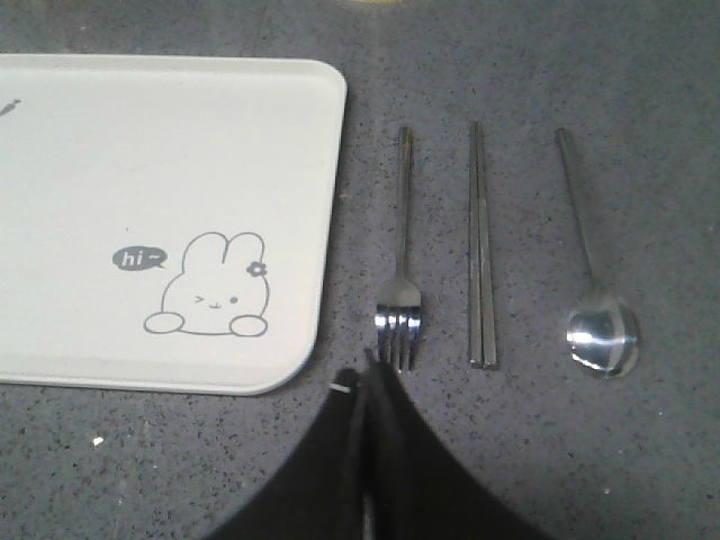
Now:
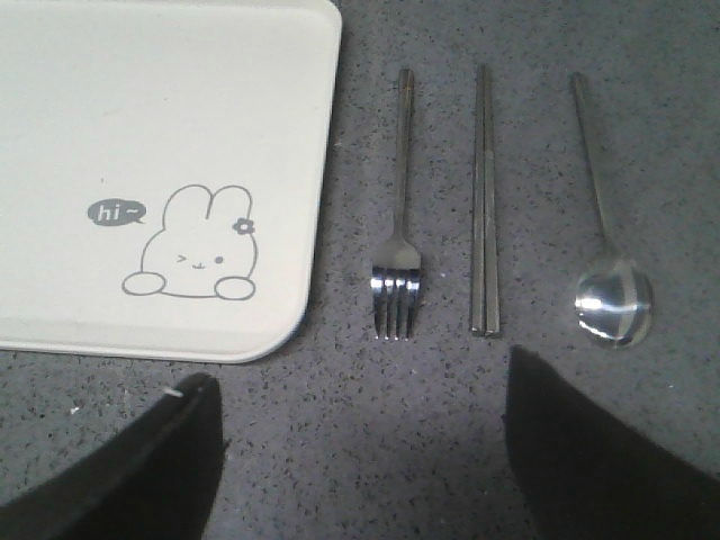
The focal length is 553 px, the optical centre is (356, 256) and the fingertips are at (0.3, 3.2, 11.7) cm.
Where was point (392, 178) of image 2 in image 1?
[394, 224]
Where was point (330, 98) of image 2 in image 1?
[336, 154]
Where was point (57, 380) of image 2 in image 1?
[82, 413]
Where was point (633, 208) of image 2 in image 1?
[619, 249]
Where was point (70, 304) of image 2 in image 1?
[95, 342]
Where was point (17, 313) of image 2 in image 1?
[46, 351]
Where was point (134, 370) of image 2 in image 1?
[154, 403]
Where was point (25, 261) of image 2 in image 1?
[54, 303]
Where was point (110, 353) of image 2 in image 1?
[132, 387]
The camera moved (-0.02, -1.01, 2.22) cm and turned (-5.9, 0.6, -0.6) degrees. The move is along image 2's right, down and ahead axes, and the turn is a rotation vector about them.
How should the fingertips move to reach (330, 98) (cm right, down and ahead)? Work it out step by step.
Match in image 1: (336, 154)
Lens distortion: small
With the camera's turn undone = (336, 154) rotated by (5.9, -0.6, 0.6) degrees = (331, 93)
Parallax in y = 93 − 98 = -5 px, too small to triangulate
Depth ≈ 33.3 cm
Right of the camera = (x − centre x) × depth ÷ focal length = (330 − 356) × 33.3 ÷ 553 = -1.6 cm
Down from the camera = (y − centre y) × depth ÷ focal length = (98 − 256) × 33.3 ÷ 553 = -9.5 cm
Offset = (right, down, depth) − fingertips = (-1.6, -9.5, 33.3) − (0.3, 3.2, 11.7) = (-1.9, -12.7, 21.6) cm
Between the fingers? no
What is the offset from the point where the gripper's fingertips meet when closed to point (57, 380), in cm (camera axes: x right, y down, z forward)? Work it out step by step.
Match in image 1: (82, 413)
Lens distortion: small
With the camera's turn undone = (82, 413) rotated by (5.9, -0.6, 0.6) degrees = (80, 351)
Parallax in y = 351 − 380 = -29 px
Pixels from centre = 351 − 256 = 95 px
Depth = (focal length × move down − pixels from centre × move ahead) ÷ parallax = (553 × (-1.01) − 95 × 2.22) ÷ (-29) = (-558.53 − 210.9) ÷ (-29) = -769.43 ÷ (-29) = 26.5 cm
Right of the camera ≈ -14.1 cm
Down from the camera ≈ 5.9 cm
Offset = (right, down, depth) − fingertips = (-14.1, 5.9, 26.5) − (0.3, 3.2, 11.7) = (-14.4, 2.7, 14.8) cm
Between the fingers? no
